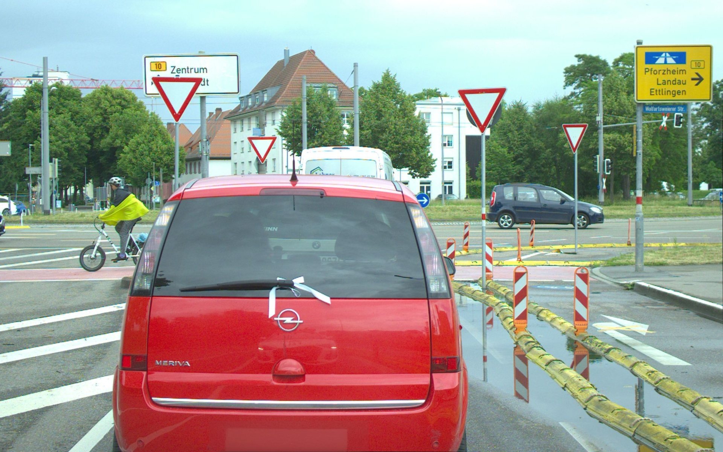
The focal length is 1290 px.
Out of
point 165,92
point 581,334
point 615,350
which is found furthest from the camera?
point 165,92

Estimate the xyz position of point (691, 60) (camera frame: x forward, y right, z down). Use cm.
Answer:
(2487, 642, -308)

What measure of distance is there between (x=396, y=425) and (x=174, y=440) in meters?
0.97

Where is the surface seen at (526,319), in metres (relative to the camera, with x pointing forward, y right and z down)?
(13.75, 1.78, 1.04)

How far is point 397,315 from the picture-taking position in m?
5.69

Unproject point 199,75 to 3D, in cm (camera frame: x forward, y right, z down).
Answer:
(2474, -306, -277)

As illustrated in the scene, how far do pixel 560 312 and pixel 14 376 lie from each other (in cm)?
764

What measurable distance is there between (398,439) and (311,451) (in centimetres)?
39

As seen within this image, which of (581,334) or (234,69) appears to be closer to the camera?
(581,334)

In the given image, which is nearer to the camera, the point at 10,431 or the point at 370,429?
the point at 370,429

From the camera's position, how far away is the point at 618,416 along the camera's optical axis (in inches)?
343

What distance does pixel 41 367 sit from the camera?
37.7ft

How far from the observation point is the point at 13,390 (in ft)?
33.1

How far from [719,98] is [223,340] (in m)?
20.9

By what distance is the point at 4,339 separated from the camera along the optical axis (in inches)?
550

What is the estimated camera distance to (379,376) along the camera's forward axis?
562 cm

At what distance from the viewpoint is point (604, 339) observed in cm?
1319

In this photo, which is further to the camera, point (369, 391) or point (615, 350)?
point (615, 350)

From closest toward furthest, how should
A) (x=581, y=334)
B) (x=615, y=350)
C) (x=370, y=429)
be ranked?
(x=370, y=429), (x=615, y=350), (x=581, y=334)

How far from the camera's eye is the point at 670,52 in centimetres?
2487

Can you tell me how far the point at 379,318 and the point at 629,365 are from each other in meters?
6.48

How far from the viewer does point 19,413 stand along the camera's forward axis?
8983 millimetres

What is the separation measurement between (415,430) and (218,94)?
19771 mm
